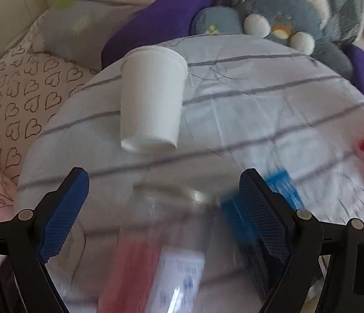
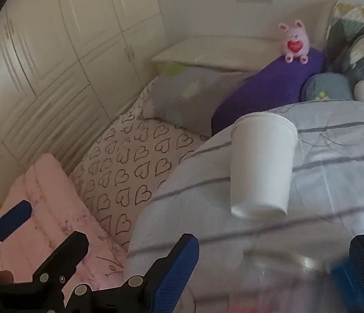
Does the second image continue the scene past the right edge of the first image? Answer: no
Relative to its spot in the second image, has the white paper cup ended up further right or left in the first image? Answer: left
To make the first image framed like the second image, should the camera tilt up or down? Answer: up
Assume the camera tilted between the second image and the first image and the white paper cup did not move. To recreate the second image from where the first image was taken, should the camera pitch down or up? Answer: up
